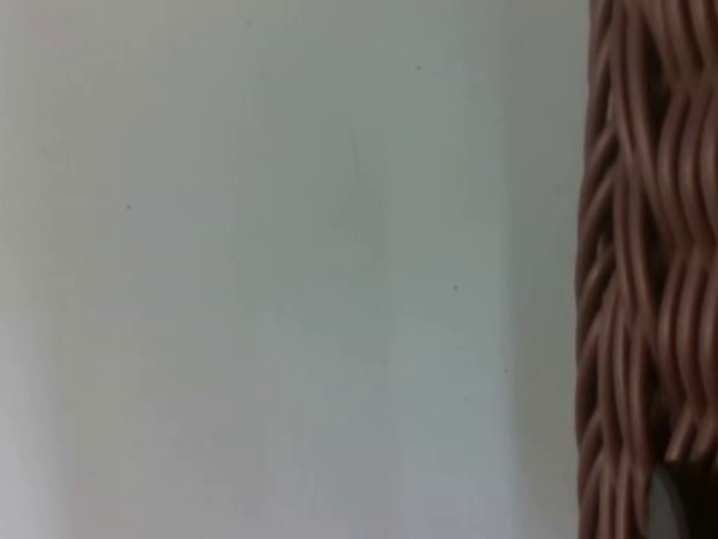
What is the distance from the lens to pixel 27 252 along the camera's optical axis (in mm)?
221

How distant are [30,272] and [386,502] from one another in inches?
4.76

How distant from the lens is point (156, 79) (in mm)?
229

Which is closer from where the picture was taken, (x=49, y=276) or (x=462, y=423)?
(x=49, y=276)

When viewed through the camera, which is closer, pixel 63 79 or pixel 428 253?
pixel 63 79

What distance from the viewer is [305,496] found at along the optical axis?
25.4 cm

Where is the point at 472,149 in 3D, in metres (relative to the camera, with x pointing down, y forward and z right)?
(-0.037, 0.267, 0.035)

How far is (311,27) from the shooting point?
0.245 meters

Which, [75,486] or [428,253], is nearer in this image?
[75,486]

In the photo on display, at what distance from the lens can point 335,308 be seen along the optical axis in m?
0.253

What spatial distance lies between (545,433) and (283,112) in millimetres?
134

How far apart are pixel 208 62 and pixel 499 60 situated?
0.090 meters

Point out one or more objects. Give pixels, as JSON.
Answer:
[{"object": "wicker wall", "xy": [710, 238]}]

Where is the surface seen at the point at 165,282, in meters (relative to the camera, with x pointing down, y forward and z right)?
(0.003, 0.234, -0.051)

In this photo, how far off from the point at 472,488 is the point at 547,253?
0.079 m

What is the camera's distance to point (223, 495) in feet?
0.802

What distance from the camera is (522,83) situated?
272mm

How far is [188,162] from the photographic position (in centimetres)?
23.4
